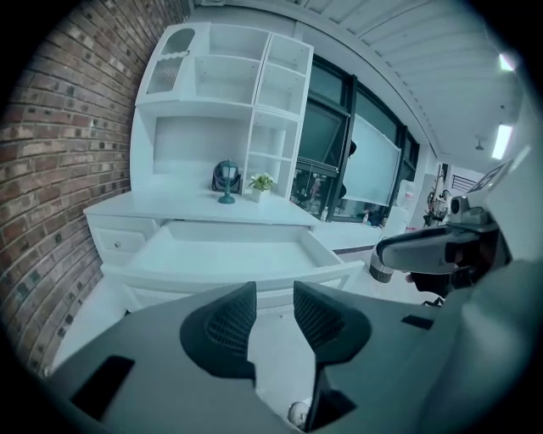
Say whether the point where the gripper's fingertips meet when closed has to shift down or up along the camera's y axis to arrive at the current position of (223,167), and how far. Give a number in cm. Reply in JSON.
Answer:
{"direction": "up", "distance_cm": 25.9}

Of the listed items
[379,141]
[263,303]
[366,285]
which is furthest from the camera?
[379,141]

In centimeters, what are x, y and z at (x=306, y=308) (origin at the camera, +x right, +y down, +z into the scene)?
(2.5, 6.7, 8.3)

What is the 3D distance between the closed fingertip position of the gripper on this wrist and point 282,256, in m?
0.365

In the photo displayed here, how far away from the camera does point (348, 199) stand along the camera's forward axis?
181.8 cm

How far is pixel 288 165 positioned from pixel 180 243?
713 mm

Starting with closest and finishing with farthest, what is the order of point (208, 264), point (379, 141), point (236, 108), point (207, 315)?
point (207, 315)
point (208, 264)
point (236, 108)
point (379, 141)

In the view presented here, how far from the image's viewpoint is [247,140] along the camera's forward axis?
2.069 feet

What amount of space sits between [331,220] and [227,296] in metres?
1.857

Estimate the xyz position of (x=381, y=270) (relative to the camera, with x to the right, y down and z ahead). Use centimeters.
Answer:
(123.1, 59.8, 113.5)

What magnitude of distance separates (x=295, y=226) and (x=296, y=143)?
50.6 cm

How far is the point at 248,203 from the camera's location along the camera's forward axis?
58.6 centimetres

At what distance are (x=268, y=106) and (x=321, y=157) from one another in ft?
3.642

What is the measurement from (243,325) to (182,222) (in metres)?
0.426

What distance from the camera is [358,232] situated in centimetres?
165.5

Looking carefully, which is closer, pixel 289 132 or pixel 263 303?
pixel 263 303

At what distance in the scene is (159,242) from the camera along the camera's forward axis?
0.314 metres

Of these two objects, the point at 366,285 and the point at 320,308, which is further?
the point at 366,285

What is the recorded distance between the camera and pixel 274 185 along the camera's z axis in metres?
0.982

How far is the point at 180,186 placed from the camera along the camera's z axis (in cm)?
72.7

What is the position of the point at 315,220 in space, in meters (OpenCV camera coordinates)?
(0.175, 0.011, 0.511)

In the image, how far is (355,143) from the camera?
1445mm

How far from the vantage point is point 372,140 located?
1504mm

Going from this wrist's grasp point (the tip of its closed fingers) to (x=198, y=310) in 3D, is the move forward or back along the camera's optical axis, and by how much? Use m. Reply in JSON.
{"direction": "back", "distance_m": 0.053}

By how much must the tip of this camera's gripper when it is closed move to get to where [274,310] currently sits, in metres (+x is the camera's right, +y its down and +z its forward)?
(-0.004, 0.158, 0.145)

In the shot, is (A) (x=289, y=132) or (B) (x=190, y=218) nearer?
(B) (x=190, y=218)

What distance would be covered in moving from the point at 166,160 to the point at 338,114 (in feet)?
6.304
